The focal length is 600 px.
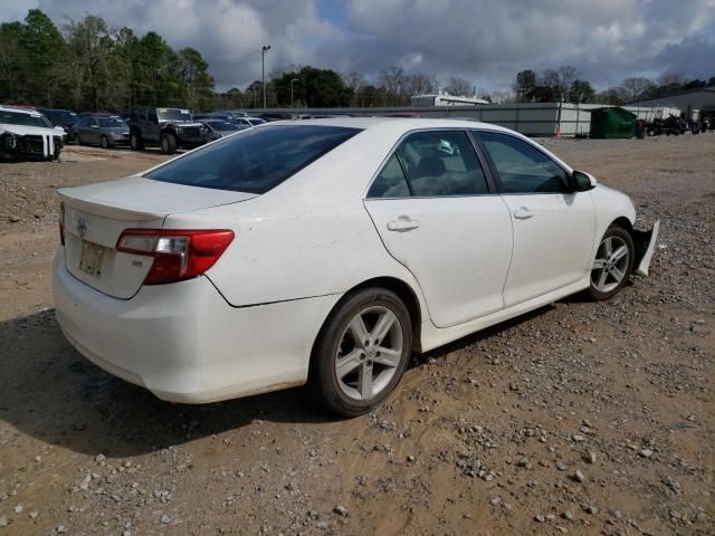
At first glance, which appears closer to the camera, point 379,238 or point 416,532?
point 416,532

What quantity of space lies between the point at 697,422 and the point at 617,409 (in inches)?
15.8

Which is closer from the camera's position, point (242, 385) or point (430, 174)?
point (242, 385)

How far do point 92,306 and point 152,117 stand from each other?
24.8 m

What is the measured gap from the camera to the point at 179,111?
2595 centimetres

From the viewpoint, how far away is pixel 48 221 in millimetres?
8664

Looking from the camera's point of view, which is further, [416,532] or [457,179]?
[457,179]

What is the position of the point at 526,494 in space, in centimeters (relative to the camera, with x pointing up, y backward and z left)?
(-101, -266, -76)

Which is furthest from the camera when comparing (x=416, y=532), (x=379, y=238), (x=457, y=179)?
(x=457, y=179)

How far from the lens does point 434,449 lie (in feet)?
9.82

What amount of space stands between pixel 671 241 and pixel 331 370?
550cm

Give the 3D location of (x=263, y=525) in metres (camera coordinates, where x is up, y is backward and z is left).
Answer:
(-1.06, -2.46, 0.39)

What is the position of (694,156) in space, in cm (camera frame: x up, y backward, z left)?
(418, -2242, -1267)

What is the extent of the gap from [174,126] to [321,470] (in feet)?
77.0

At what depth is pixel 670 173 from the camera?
15531 millimetres

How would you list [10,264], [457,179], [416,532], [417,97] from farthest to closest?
[417,97] > [10,264] > [457,179] > [416,532]

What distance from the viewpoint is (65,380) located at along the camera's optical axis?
144 inches

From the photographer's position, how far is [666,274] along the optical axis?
19.1ft

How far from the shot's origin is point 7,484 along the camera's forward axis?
270 cm

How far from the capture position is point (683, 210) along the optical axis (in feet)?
28.9

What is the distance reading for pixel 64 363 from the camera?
3.87 m

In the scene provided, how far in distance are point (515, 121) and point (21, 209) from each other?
144 feet

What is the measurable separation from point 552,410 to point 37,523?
2598 mm
